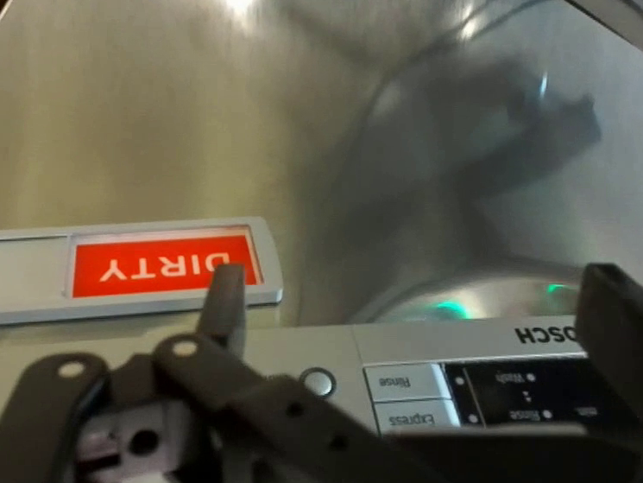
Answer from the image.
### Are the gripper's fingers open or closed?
They are open.

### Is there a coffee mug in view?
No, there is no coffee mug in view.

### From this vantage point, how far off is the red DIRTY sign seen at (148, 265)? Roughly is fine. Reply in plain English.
I'd say 27 centimeters.

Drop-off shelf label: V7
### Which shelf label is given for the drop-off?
The drop-off shelf label is V7.

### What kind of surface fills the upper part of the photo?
It is a shiny, silvery metal surface with reflections on it.

